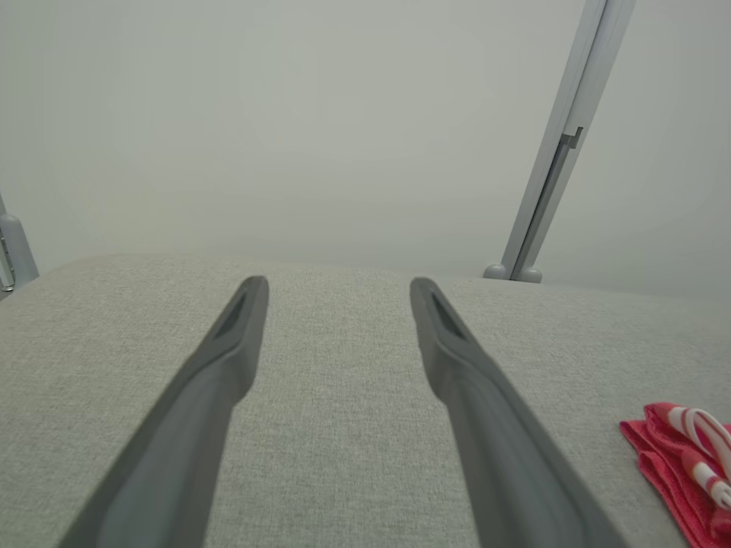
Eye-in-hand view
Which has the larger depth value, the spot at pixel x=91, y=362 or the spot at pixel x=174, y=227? spot at pixel x=174, y=227
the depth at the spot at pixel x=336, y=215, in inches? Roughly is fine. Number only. 27
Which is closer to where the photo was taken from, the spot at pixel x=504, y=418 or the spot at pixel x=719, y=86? spot at pixel x=504, y=418
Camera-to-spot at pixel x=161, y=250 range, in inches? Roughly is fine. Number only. 29
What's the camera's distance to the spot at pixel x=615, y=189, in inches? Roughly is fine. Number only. 26
